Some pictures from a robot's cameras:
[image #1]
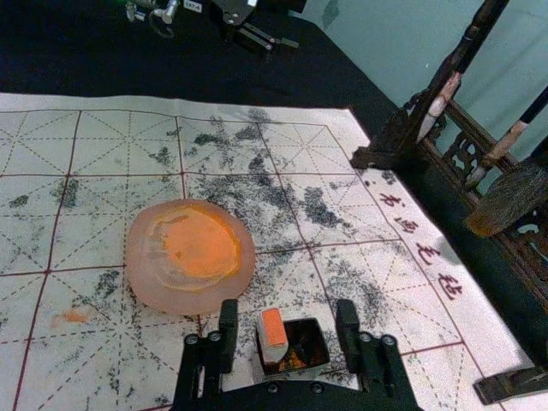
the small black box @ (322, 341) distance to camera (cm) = 19.3
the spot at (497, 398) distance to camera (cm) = 22.1
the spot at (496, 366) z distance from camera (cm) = 24.9
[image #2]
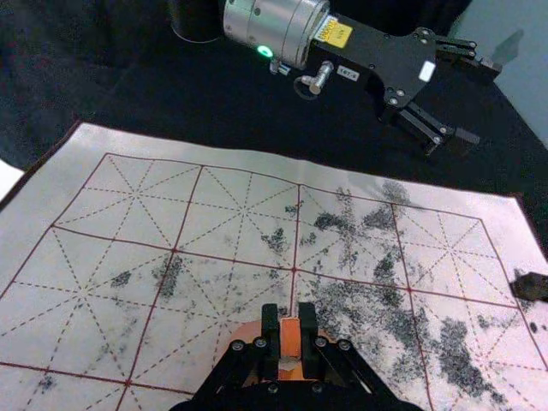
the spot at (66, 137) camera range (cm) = 34.2
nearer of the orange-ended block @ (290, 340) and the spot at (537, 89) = orange-ended block @ (290, 340)
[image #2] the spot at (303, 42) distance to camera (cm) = 26.2
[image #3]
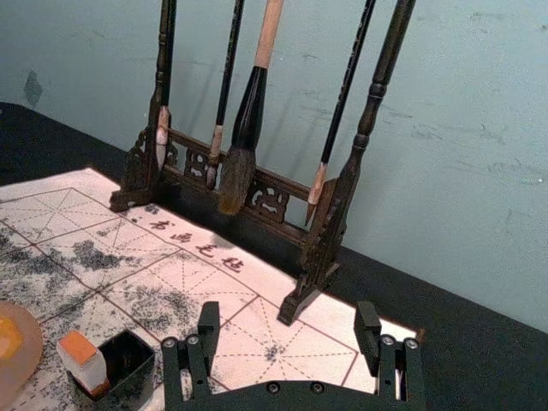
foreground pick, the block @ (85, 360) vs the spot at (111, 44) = block @ (85, 360)
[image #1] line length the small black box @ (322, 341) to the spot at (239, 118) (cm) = 30.2
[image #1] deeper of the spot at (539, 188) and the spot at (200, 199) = spot at (200, 199)
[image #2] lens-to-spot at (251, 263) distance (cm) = 27.5
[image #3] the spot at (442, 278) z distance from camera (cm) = 39.5
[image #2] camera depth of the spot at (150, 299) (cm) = 24.2
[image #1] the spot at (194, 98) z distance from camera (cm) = 43.0
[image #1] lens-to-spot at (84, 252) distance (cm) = 24.7
